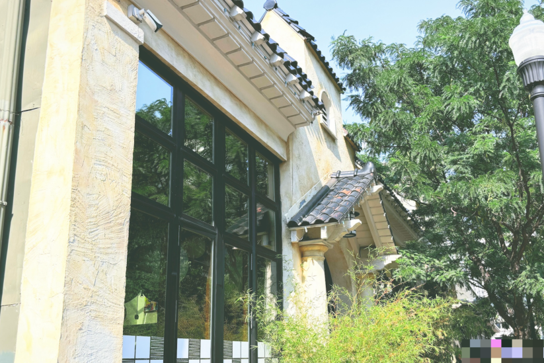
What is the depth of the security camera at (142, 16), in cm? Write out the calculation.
Edges: (127, 9), (162, 26)
True size ~ 39.6 cm
Apparent size = sqrt((162 - 127)**2 + (26 - 9)**2) = 39 px
Focal length ~ 500 px
Depth = focal length * true size / apparent size = 500 * 39.6 / 39 = 507.7 cm
